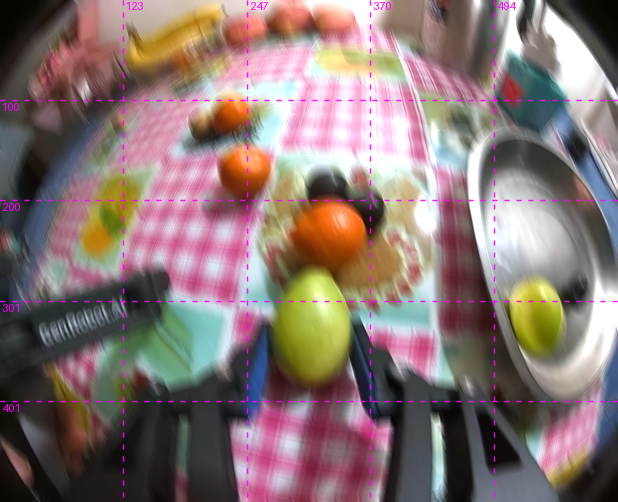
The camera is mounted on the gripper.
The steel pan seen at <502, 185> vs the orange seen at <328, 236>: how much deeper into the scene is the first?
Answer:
1.2 inches
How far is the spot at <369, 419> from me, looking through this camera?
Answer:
4.2 inches
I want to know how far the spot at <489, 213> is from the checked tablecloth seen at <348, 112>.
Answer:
5.8 inches
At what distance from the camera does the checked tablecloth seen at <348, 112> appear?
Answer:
7.0 inches
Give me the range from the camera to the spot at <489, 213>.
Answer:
5.3 inches
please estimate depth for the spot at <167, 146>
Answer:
7.8 inches
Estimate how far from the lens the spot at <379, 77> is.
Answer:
7.7 inches
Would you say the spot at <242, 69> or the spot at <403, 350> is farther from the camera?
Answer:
The spot at <242, 69>
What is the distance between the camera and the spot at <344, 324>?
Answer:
4.0 inches
